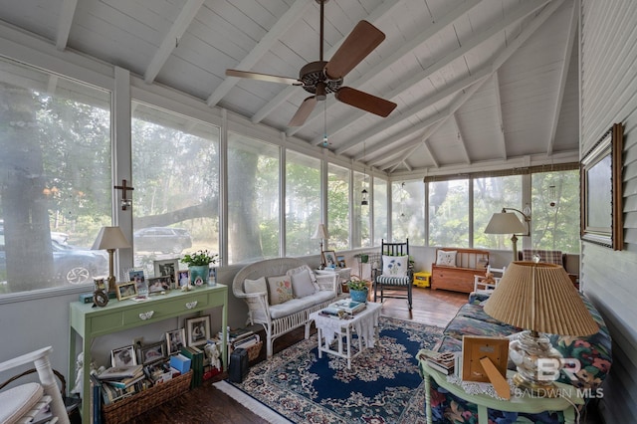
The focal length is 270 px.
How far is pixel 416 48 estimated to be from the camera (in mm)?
3037

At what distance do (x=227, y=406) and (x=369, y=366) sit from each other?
54.2 inches

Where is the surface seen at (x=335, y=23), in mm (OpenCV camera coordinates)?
(164, -1775, 2586)

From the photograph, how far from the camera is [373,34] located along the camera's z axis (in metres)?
1.60

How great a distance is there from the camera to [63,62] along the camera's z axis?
7.47 ft

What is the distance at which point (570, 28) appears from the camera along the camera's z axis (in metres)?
2.91

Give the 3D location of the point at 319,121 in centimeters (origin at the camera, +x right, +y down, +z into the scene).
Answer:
(2, -143, 436)

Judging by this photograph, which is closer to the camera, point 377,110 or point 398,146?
point 377,110

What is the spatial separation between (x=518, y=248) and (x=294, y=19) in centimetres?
593

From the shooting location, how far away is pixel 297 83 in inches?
84.3

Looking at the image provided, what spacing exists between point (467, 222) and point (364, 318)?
4494 millimetres

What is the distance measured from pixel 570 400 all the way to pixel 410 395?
4.56 feet

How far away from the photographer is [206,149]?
3.34m

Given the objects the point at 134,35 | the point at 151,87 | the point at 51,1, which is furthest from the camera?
the point at 151,87

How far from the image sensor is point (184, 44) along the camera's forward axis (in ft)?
8.41

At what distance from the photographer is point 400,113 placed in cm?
441

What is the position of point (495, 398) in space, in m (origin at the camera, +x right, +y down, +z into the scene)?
(0.80, 0.84, 1.24)

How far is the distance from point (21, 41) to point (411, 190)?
6.94 m

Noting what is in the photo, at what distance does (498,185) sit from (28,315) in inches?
291

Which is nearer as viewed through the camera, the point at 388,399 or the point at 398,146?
the point at 388,399

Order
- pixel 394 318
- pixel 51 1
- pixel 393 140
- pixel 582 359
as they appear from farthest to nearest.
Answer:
pixel 393 140, pixel 394 318, pixel 51 1, pixel 582 359

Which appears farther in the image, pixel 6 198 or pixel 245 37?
pixel 245 37

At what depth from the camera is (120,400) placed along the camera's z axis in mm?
2051
